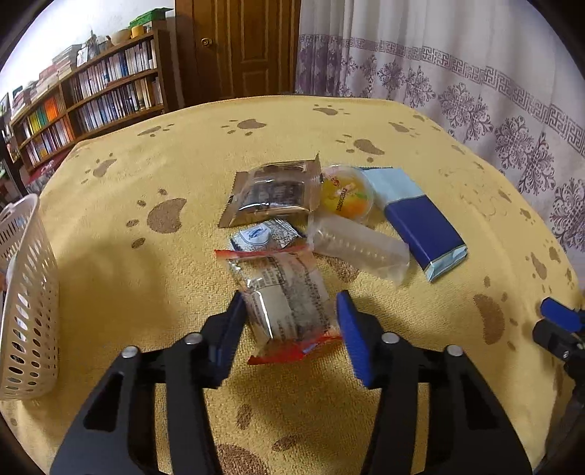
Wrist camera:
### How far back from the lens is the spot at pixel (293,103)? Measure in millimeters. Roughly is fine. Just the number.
367

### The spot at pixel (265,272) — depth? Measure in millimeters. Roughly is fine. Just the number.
116

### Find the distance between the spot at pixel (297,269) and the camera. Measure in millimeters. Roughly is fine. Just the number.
119

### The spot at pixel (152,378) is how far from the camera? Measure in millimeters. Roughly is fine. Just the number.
61

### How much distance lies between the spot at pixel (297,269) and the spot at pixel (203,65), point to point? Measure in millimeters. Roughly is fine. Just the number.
1630

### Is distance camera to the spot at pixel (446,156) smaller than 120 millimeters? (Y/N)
N.

